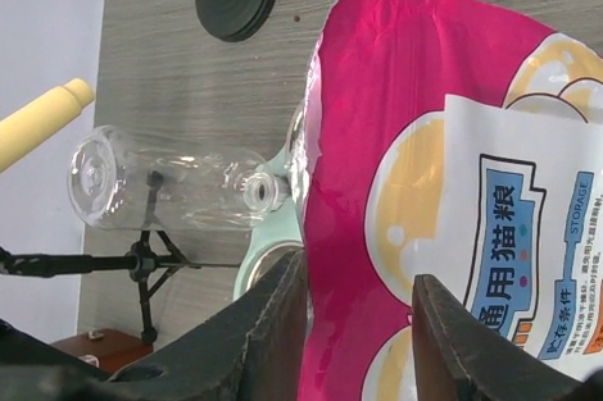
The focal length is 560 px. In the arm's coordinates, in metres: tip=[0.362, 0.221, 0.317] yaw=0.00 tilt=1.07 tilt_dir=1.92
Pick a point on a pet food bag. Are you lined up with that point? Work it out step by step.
Pet food bag: at (518, 174)
Where the gripper would land if lowered vertically: (361, 283)
Offset right in the image ≈ 0.029 m
Offset up in the image ≈ 0.034 m
Image right, in the arm's axes = (cos(yaw), sin(yaw)) = (cos(0.00), sin(0.00)) = (1.000, 0.000)
Image up, in the arm's axes = (-sin(yaw), cos(yaw)) = (0.000, 1.000)
Move = offset right · image right + offset up · image up = 0.029 · (1.000, 0.000) + 0.034 · (0.000, 1.000) = (0.029, 0.034) m
New position = tip + move = (0.362, 0.221) + (0.029, 0.034) = (0.391, 0.255) m
Length of the move = √(0.029² + 0.034²) = 0.045 m
Lined up (within 0.02 m)? 0.045 ≥ 0.02, so no
